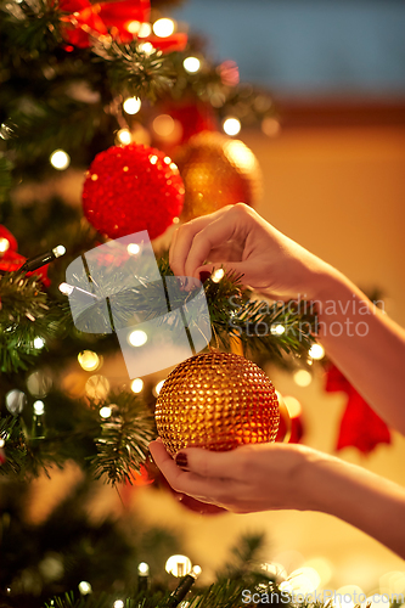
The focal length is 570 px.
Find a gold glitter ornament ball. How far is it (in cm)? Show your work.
Location: (217, 404)
Opposite edges: (156, 409), (276, 399)
Size in the image = sqrt((276 - 156)^2 + (409 - 399)^2) = 120 px
Physical size ≈ 9.4 cm
Distance from the camera = focal length * physical size / size in the image = 570 * 9.4 / 120 = 44.6 cm
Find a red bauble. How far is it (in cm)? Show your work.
Location: (133, 191)
Opposite edges: (83, 197), (183, 185)
Size in the image = sqrt((183 - 83)^2 + (197 - 185)^2) = 101 px
Physical size ≈ 9.0 cm
Distance from the camera = focal length * physical size / size in the image = 570 * 9.0 / 101 = 50.8 cm
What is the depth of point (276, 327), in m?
0.53
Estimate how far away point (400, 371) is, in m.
0.56
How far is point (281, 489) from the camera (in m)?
0.42
